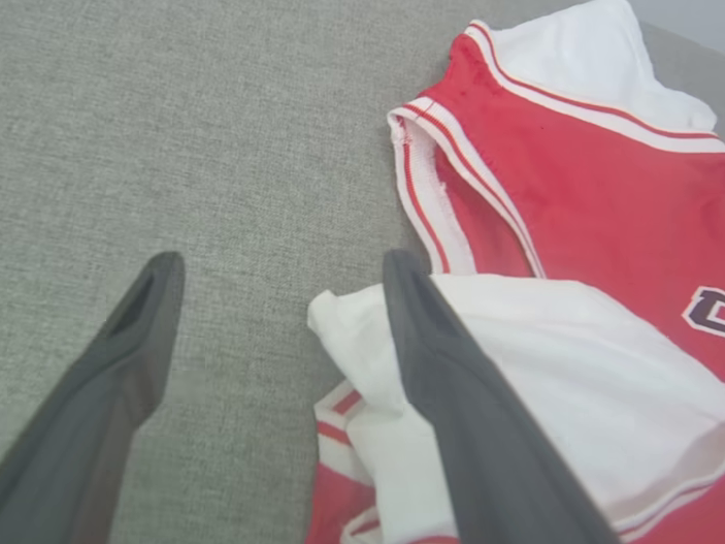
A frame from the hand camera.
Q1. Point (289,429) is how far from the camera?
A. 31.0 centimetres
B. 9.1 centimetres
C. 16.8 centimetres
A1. C

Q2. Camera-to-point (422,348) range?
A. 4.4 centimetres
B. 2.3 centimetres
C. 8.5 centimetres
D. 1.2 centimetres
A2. C

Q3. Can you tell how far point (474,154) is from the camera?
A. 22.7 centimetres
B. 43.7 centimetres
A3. A

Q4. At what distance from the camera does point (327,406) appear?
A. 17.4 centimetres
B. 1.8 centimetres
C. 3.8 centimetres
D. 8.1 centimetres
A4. A

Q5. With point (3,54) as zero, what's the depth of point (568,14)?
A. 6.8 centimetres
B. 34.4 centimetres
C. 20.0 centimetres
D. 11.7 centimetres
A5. D

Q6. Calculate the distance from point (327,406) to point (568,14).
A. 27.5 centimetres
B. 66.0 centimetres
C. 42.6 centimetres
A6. A

